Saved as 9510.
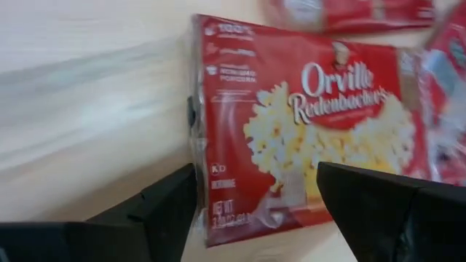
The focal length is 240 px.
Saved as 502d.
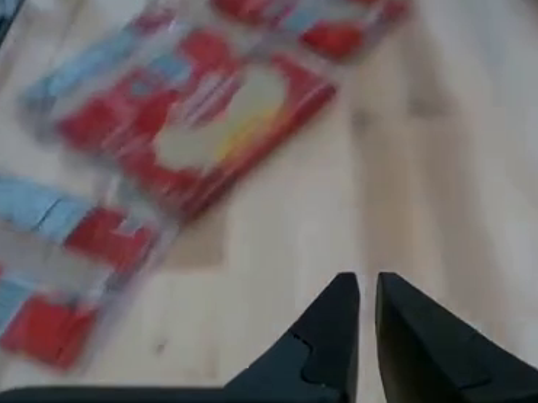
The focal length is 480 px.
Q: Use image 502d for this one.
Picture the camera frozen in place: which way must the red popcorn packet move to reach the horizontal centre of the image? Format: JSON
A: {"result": "right"}
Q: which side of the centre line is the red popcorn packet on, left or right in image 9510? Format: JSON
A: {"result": "right"}
